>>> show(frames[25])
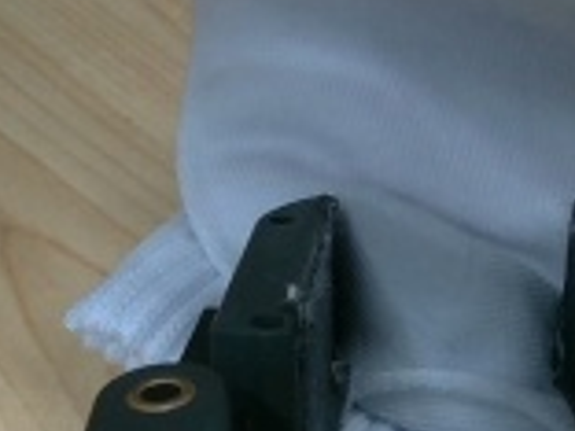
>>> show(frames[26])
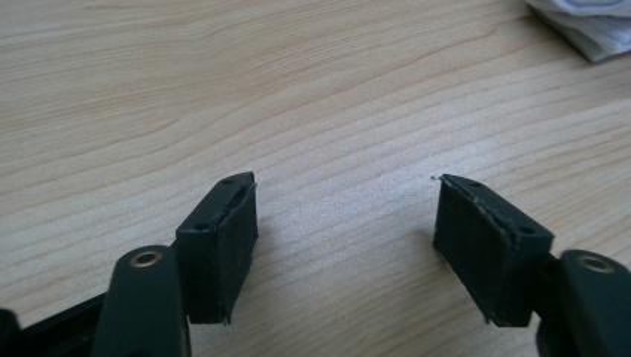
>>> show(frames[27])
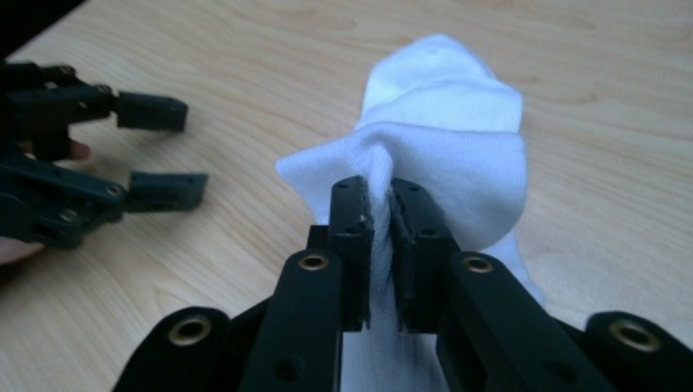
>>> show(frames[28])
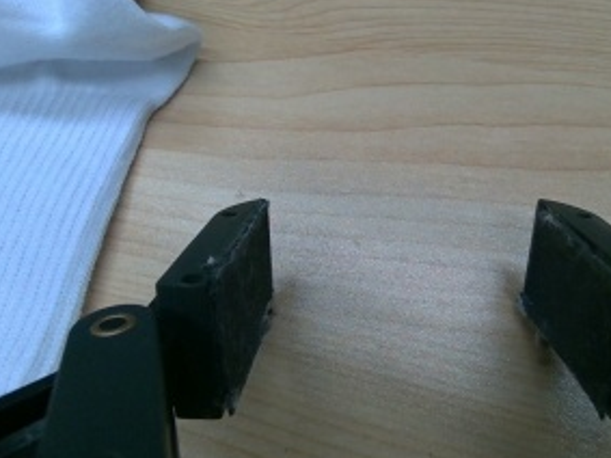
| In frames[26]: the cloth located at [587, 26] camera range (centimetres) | 14 |
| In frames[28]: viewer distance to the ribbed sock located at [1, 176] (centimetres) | 13 |
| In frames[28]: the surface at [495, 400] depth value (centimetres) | 9 |
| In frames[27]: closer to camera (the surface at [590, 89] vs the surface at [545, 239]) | surface at [545, 239] |
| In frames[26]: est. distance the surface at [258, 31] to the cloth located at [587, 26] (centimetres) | 15 |
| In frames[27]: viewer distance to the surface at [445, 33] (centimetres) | 24 |
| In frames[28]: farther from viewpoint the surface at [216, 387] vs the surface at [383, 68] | surface at [383, 68] |
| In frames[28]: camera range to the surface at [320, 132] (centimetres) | 13 |
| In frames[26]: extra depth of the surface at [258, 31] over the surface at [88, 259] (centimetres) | 6 |
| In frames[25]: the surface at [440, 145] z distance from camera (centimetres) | 9 |
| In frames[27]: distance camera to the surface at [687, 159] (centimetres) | 17 |
